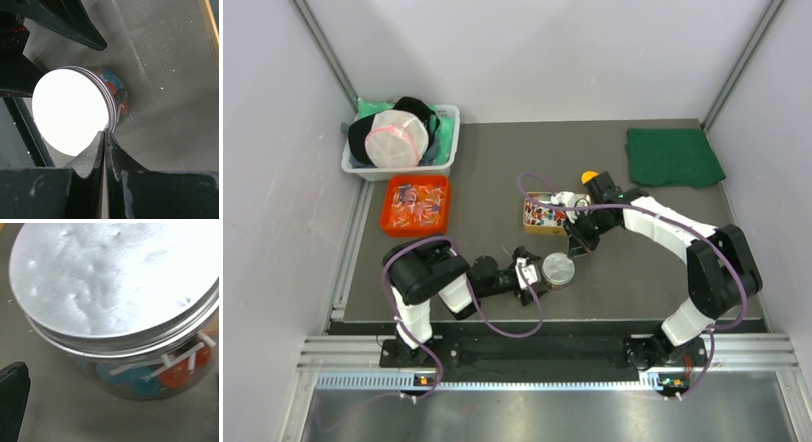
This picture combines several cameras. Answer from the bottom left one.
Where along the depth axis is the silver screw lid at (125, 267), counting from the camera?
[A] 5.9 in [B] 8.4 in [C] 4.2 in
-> [C] 4.2 in
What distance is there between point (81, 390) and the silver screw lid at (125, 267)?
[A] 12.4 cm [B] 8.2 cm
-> [B] 8.2 cm
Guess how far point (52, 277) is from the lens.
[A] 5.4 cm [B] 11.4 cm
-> [B] 11.4 cm
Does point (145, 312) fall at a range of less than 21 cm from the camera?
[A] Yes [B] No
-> [A] Yes
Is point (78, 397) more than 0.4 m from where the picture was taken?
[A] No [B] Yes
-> [A] No
